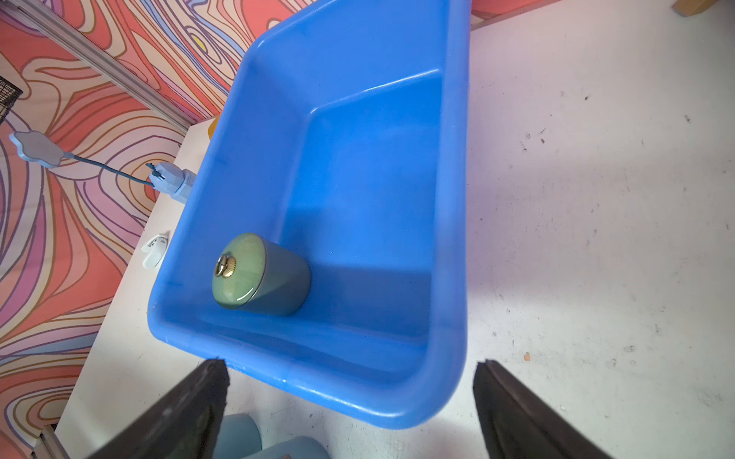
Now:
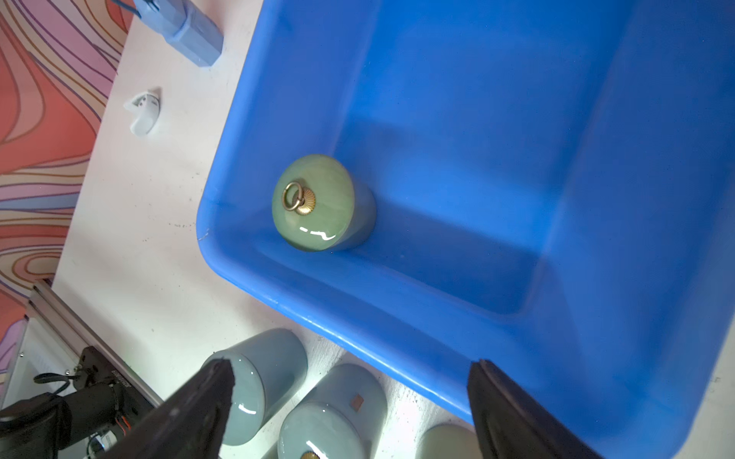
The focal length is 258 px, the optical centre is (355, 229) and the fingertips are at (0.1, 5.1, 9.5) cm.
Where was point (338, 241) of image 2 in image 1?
[256, 294]
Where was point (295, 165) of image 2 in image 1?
[228, 244]
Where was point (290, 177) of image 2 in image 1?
[223, 253]
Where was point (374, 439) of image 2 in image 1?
out of view
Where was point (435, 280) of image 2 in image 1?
[362, 321]
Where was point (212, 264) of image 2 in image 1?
[155, 331]
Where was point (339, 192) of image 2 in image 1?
[253, 254]
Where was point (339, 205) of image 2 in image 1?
[253, 263]
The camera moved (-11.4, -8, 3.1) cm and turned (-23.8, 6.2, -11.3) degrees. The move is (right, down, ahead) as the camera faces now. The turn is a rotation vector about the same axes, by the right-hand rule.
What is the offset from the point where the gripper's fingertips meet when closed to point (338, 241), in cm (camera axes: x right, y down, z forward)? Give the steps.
Match in image 1: (256, 294)
Lens distortion: small
With the camera's turn undone = (256, 294) rotated by (23.8, -6.2, 11.3) degrees = (222, 161)
Parallax in x = 222 − 338 = -116 px
Pixels from centre = 222 − 355 = -133 px
Depth = (focal length × move right − pixels from centre × move ahead) ÷ parallax = (258 × (-11.4) − (-133) × 3.1) ÷ (-116) = (-2941.2 − (-412.3)) ÷ (-116) = -2528.9 ÷ (-116) = 21.8 cm
Right of the camera = (x − centre x) × depth ÷ focal length = (338 − 355) × 21.8 ÷ 258 = -1.4 cm
Down from the camera = (y − centre y) × depth ÷ focal length = (241 − 229) × 21.8 ÷ 258 = 1.0 cm
From the fingertips = (right, down, depth) − fingertips = (-1.4, 1.0, 21.8) − (0.1, 5.1, 9.5) = (-1.5, -4.1, 12.3) cm
Would closing now pinch that exact spot? no
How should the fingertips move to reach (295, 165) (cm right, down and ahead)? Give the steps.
Match in image 1: (228, 244)
Lens distortion: small
With the camera's turn undone = (228, 244) rotated by (23.8, -6.2, 11.3) degrees = (188, 97)
Parallax in x = 188 − 295 = -107 px
Pixels from centre = 188 − 355 = -167 px
Depth = (focal length × move right − pixels from centre × move ahead) ÷ parallax = (258 × (-11.4) − (-167) × 3.1) ÷ (-107) = (-2941.2 − (-517.7)) ÷ (-107) = -2423.5 ÷ (-107) = 22.6 cm
Right of the camera ≈ -5.2 cm
Down from the camera ≈ -5.2 cm
From the fingertips = (right, down, depth) − fingertips = (-5.2, -5.2, 22.6) − (0.1, 5.1, 9.5) = (-5.3, -10.3, 13.1) cm
Would closing now pinch that exact spot? no
